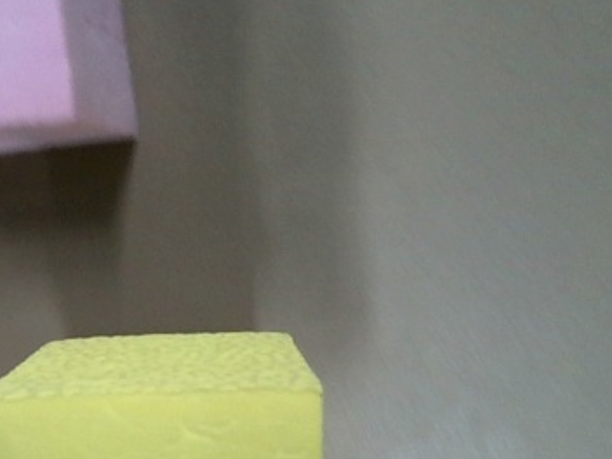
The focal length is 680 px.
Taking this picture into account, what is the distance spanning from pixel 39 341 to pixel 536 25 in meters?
0.187

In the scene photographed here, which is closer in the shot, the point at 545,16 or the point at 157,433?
the point at 157,433

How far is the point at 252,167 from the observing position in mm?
216

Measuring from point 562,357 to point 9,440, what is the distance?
0.173 metres

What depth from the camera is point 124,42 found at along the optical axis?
0.703 ft

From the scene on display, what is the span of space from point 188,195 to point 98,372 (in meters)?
0.107

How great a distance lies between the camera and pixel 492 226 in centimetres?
21.7

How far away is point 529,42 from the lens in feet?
0.704

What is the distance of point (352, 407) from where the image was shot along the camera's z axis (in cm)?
21.9

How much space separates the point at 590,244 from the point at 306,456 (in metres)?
0.144

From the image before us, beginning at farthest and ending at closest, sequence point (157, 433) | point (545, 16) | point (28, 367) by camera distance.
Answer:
1. point (545, 16)
2. point (28, 367)
3. point (157, 433)

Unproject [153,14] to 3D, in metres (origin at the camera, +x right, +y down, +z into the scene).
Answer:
(-0.049, -0.069, 0.215)

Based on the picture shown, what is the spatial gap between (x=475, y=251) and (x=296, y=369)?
0.113m

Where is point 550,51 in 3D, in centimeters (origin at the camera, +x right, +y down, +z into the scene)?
(7.2, -5.3, 21.4)

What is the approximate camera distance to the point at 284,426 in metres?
0.104

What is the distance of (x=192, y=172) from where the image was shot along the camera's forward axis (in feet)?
0.710

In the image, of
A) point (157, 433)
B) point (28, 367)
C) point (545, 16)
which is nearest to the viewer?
point (157, 433)

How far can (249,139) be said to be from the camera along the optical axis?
0.216 m

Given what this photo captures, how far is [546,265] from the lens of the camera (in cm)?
21.7

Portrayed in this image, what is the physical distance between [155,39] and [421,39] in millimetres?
83

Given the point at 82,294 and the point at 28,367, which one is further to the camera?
the point at 82,294

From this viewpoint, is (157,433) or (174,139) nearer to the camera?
(157,433)

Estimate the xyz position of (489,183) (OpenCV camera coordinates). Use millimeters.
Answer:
(55, -14, 216)
